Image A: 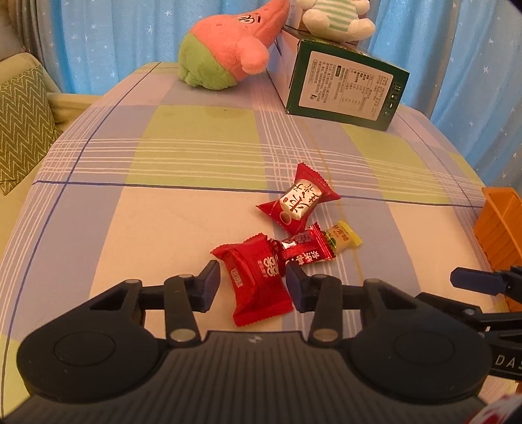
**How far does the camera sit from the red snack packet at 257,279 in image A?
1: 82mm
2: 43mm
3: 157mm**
3: 157mm

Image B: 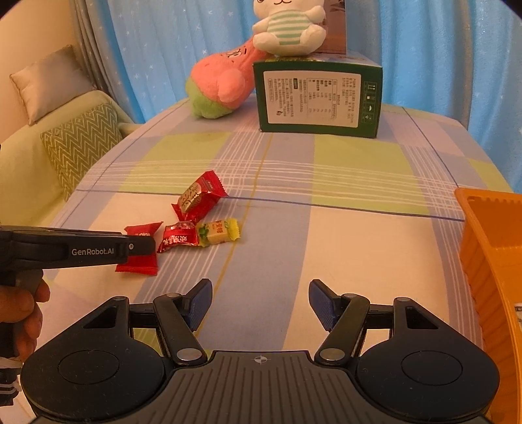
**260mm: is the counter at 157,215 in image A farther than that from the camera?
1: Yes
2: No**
2: No

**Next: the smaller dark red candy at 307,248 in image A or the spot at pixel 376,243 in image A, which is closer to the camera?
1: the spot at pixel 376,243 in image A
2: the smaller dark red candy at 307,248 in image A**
2: the smaller dark red candy at 307,248 in image A

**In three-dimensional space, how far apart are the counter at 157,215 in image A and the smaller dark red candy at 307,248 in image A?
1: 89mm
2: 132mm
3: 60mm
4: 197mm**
2: 132mm

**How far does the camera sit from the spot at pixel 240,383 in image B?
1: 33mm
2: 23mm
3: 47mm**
3: 47mm

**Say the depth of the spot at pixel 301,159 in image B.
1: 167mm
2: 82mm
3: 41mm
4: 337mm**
4: 337mm

